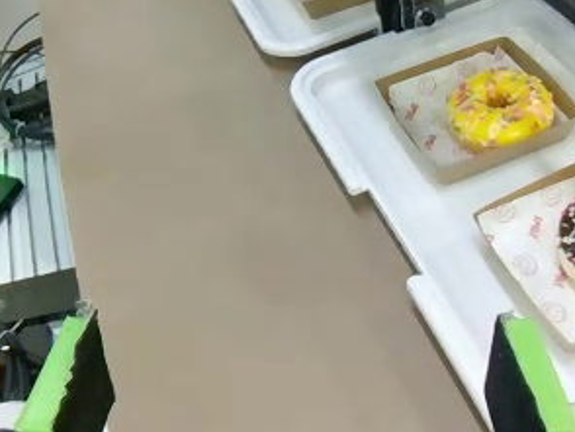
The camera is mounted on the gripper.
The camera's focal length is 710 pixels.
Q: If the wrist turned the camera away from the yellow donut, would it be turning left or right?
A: Left
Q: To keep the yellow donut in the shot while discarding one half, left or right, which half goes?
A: Left
